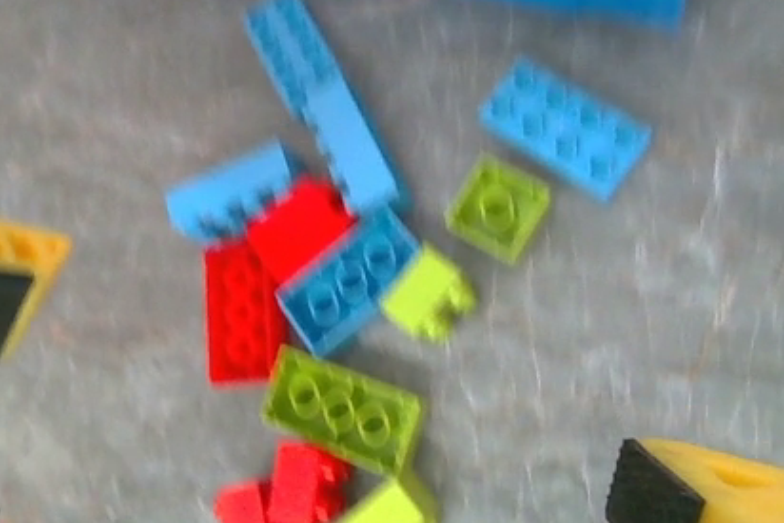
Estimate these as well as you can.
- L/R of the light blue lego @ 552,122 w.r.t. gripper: Right
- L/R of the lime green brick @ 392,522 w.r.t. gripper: Right
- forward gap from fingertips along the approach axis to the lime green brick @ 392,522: 13.0 cm
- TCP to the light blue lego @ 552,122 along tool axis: 22.2 cm
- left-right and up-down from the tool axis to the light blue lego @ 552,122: Right 10.6 cm, down 3.6 cm
